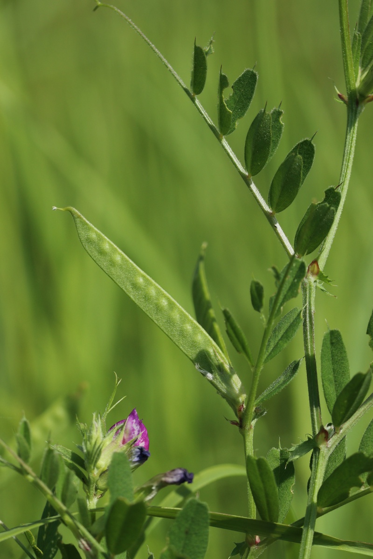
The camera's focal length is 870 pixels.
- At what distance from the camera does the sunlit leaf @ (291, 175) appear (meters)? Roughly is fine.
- 0.17 m, roughly.
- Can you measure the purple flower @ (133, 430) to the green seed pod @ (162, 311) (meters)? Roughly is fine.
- My estimate is 0.02 m.
